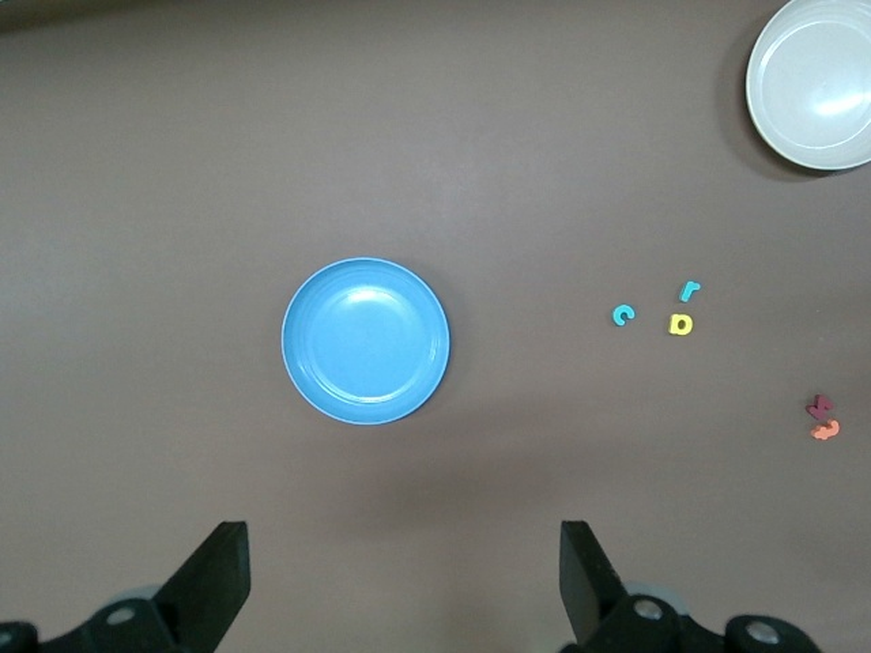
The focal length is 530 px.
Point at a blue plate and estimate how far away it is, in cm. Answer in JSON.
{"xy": [365, 340], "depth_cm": 63.7}
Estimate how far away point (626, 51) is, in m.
0.60
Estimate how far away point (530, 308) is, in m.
0.64
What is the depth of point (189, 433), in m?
0.67
